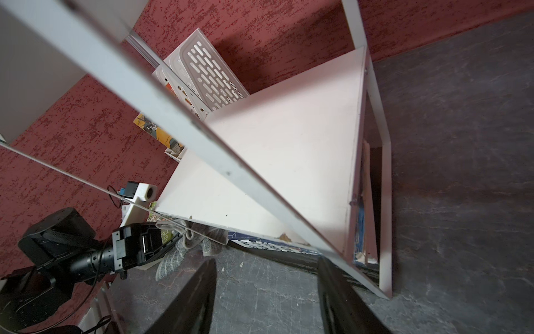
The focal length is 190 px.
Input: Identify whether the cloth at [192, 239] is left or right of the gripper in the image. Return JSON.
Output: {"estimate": "left"}
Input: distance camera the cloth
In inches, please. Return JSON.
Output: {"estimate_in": 13.5}
